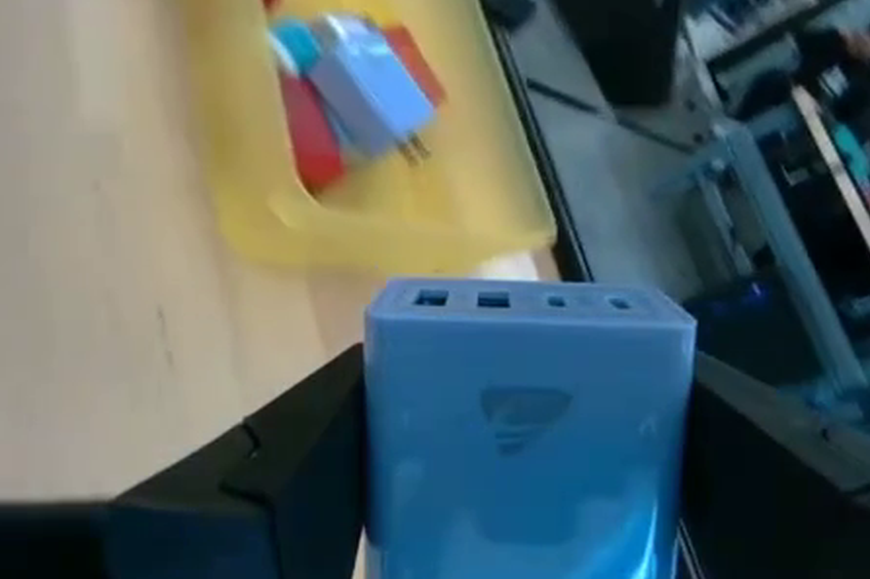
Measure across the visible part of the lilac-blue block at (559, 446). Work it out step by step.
Actual size ≈ 4.3 cm
Edge pixels: (369, 446), (683, 446)
Apparent size = 683 - 369 = 314 px
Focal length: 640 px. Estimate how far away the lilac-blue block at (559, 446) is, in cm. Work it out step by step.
Distance = focal length * actual size / apparent size = 640 * 4.3 / 314 = 8.8 cm
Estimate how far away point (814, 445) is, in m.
0.07
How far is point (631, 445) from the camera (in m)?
0.09
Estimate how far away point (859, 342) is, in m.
2.65
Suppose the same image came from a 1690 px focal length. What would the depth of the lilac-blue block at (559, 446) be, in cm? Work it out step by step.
Distance = focal length * actual size / apparent size = 1690 * 4.3 / 314 = 23.1 cm
